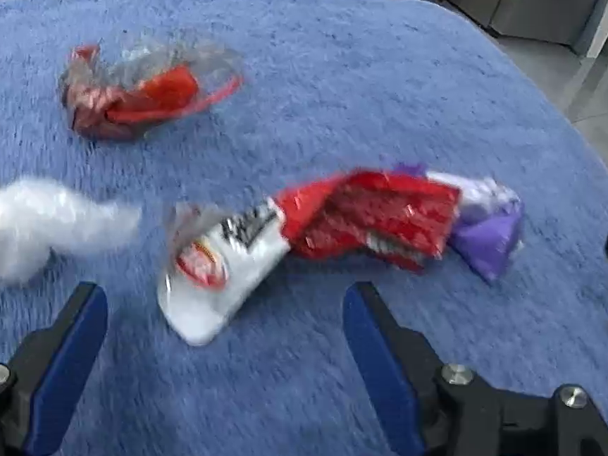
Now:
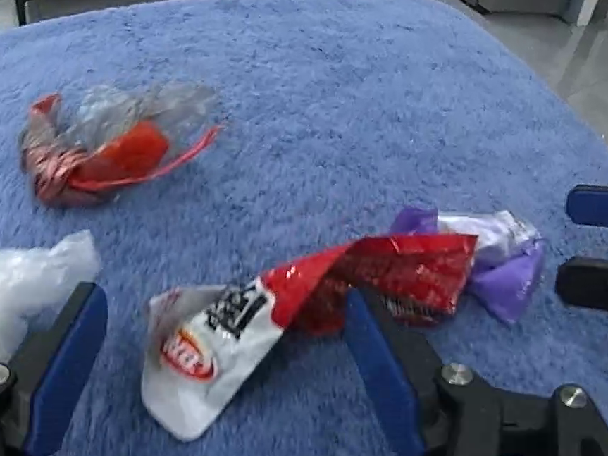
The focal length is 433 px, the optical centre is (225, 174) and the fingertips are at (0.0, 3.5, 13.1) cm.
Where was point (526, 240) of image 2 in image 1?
[506, 200]
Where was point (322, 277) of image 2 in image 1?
[324, 206]
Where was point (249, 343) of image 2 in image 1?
[258, 255]
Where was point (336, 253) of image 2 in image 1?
[336, 182]
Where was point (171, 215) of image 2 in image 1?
[193, 154]
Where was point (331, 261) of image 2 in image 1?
[331, 189]
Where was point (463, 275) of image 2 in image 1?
[448, 223]
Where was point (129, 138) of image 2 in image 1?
[166, 77]
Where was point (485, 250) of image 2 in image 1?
[469, 207]
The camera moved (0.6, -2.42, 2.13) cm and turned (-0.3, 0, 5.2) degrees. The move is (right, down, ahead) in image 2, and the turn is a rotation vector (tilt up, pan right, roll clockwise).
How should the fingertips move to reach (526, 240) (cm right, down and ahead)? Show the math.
In image 1: (506, 200)
Lens distortion: too large to triangulate
Depth: about 12.7 cm
Right of the camera: about 10.8 cm
Down from the camera: about 2.4 cm
Offset = (right, down, depth) - fingertips = (10.8, 2.4, 12.7) - (0.0, 3.5, 13.1) = (10.8, -1.1, -0.4) cm
Between the fingers? no
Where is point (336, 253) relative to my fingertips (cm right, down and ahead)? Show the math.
In image 1: (336, 182)
Lens distortion: small
Corrected for the turn = (336, 182) rotated by (0.3, 0, -5.2) degrees = (336, 170)
Parallax in y = 170 - 253 = -83 px
Pixels from centre = 170 - 174 = -4 px
Depth = (focal length * move down - pixels from centre * move ahead) / parallax = (433 * (-2.42) - (-4) * 2.13) / (-83) = (-1047.86 - (-8.52)) / (-83) = -1039.34 / (-83) = 12.5 cm
Right of the camera: about 3.3 cm
Down from the camera: about 2.4 cm
Offset = (right, down, depth) - fingertips = (3.3, 2.4, 12.5) - (0.0, 3.5, 13.1) = (3.3, -1.1, -0.6) cm
Between the fingers? maybe
